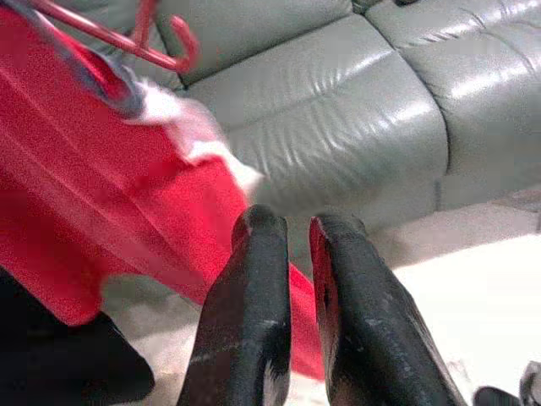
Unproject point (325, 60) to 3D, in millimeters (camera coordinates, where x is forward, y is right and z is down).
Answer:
(782, 118, -326)

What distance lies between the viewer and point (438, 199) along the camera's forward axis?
72.9 centimetres

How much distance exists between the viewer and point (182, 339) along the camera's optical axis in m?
0.917

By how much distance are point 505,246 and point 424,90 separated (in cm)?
44.2

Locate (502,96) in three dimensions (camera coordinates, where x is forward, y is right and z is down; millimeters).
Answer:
(556, 375, -175)

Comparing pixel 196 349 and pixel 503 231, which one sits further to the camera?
pixel 503 231

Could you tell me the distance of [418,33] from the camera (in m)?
0.708

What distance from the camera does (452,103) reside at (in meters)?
0.564

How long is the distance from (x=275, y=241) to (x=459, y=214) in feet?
2.990

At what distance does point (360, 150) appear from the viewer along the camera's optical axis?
0.587 meters

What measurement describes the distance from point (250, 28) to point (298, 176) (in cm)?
50.4

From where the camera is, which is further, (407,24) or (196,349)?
(407,24)

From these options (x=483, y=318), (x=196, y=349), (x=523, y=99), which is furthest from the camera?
(x=483, y=318)

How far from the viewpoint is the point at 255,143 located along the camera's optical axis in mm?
669

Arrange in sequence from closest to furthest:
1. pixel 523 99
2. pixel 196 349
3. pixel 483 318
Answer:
pixel 196 349 < pixel 523 99 < pixel 483 318

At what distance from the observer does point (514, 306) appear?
70.4cm

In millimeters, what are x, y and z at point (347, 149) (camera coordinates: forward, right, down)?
(590, 127, -92)

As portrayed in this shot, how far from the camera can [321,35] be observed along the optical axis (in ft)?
2.831

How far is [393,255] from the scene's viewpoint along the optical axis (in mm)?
856

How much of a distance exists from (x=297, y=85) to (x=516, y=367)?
2.329ft

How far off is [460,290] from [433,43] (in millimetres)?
530

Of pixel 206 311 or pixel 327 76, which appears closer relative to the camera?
pixel 206 311

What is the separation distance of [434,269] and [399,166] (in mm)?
343
